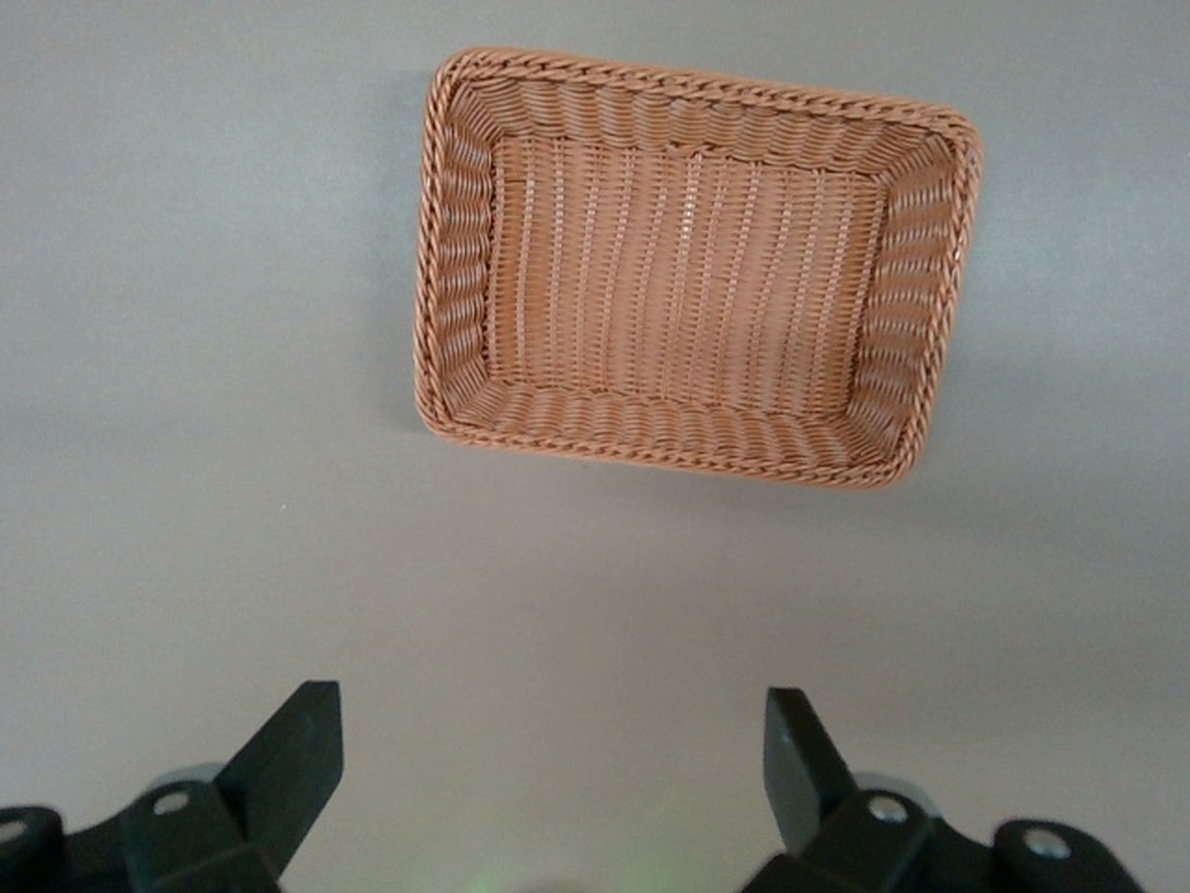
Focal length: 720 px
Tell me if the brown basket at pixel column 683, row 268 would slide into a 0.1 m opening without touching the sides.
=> no
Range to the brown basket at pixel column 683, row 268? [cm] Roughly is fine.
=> 52 cm
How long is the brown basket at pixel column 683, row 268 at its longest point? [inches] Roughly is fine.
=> 14 in
